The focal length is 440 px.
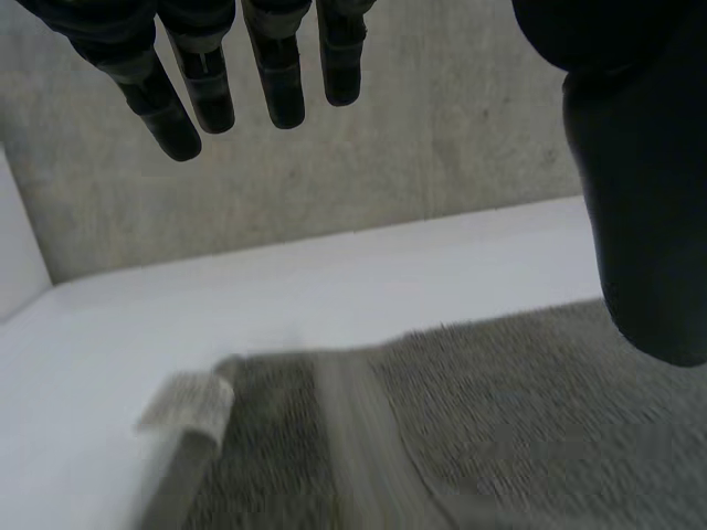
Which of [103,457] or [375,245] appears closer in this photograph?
[103,457]

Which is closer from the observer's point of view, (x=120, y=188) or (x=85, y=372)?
(x=85, y=372)

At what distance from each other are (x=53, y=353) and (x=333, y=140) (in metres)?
0.43

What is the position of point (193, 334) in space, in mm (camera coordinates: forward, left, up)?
(401, 149, -61)

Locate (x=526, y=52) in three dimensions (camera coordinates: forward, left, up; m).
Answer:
(0.645, -0.258, 0.325)

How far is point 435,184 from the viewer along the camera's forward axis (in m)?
0.68

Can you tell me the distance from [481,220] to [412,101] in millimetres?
204

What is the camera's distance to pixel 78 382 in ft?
1.10

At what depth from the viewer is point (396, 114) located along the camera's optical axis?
63.4 centimetres

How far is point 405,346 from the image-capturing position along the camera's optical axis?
0.35 metres

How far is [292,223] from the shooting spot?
0.65 metres

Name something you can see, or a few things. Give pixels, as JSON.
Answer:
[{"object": "towel", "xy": [530, 432]}, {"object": "small white label", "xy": [188, 400]}, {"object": "paler woven band", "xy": [354, 442]}]

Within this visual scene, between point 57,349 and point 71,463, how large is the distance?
0.19 metres

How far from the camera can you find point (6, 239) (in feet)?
1.69

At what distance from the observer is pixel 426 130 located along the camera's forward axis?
25.59 inches

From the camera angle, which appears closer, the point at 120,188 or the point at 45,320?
the point at 45,320

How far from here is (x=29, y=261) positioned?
550 mm

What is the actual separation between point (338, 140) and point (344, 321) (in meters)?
0.33
